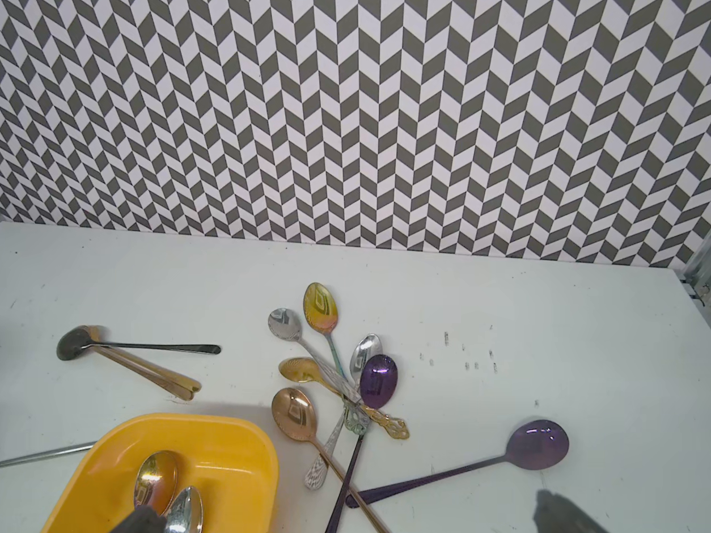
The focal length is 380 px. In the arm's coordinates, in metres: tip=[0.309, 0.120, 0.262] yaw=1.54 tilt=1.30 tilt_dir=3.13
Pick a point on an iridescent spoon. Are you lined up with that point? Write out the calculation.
Iridescent spoon: at (537, 446)
Going straight down, the gripper lands: below the picture
Offset right in the picture ≈ 0.187 m
Offset up in the picture ≈ 0.142 m
Picture right, in the arm's axes = (cos(yaw), sin(yaw)) = (cos(1.54), sin(1.54)) = (0.031, 1.000)
Picture up, in the arm's axes = (-sin(yaw), cos(yaw)) = (-1.000, 0.031)
Move = offset right · picture right + offset up · picture up = 0.187 · (0.031, 1.000) + 0.142 · (-1.000, 0.031) = (-0.136, 0.191) m
Goal = tip + move = (0.309, 0.120) + (-0.136, 0.191) = (0.173, 0.311) m
Length of the move = √((-0.136)² + 0.191²) = 0.234 m
Lined up (within 0.02 m)? 0.234 ≥ 0.02, so no
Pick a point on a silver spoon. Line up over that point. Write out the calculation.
Silver spoon: at (182, 531)
Going straight down, the gripper lands: below the picture
Offset right in the picture ≈ -0.124 m
Offset up in the picture ≈ 0.068 m
Picture right, in the arm's axes = (cos(yaw), sin(yaw)) = (cos(1.54), sin(1.54)) = (0.031, 1.000)
Picture up, in the arm's axes = (-sin(yaw), cos(yaw)) = (-1.000, 0.031)
Move = offset right · picture right + offset up · picture up = -0.124 · (0.031, 1.000) + 0.068 · (-1.000, 0.031) = (-0.072, -0.122) m
Goal = tip + move = (0.309, 0.120) + (-0.072, -0.122) = (0.237, -0.002) m
Length of the move = √((-0.072)² + (-0.122)²) = 0.142 m
Lined up before moving (within 0.02 m)? 0.142 ≥ 0.02, so no
